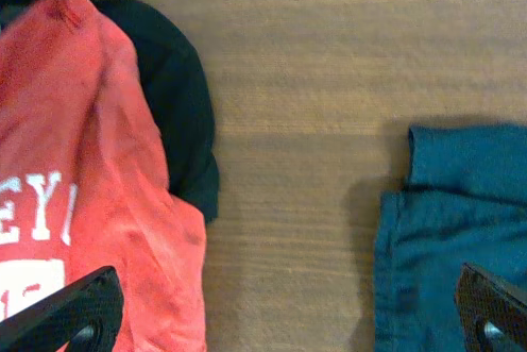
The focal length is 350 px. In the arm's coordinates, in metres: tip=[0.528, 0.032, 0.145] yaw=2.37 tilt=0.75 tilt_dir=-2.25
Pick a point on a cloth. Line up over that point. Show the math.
Cloth: pixel (64, 207)
Where the gripper would land: (306, 273)
Error right in the image ≈ -0.153 m
Error up in the image ≈ 0.038 m
Image right, in the arm's axes = (cos(yaw), sin(yaw)) = (cos(2.37), sin(2.37)) = (-0.717, 0.697)
Image up, in the arm's axes = (-sin(yaw), cos(yaw)) = (-0.697, -0.717)
Move = error right · image right + error up · image up = -0.153 · (-0.717, 0.697) + 0.038 · (-0.697, -0.717) = (0.083, -0.134) m
Target = tip + move = (0.528, 0.032) + (0.083, -0.134) = (0.611, -0.102) m
Length of the move = √(0.083² + (-0.134)²) = 0.158 m
Lined up before the move (within 0.02 m)? 0.158 ≥ 0.02, so no
